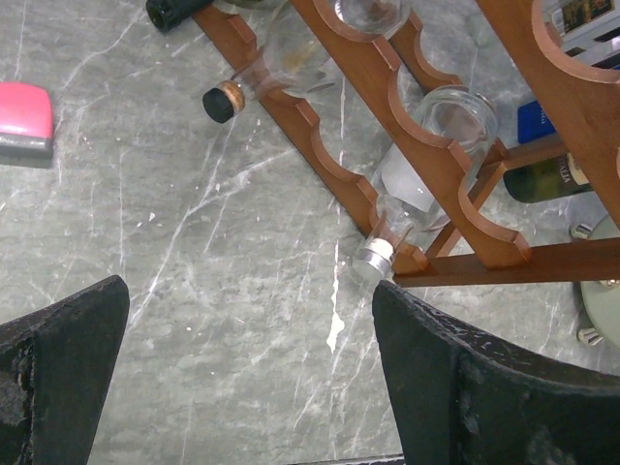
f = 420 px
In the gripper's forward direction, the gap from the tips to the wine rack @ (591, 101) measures 12 cm.
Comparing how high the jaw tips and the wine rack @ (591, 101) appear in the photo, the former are lower.
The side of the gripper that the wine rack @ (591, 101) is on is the right.
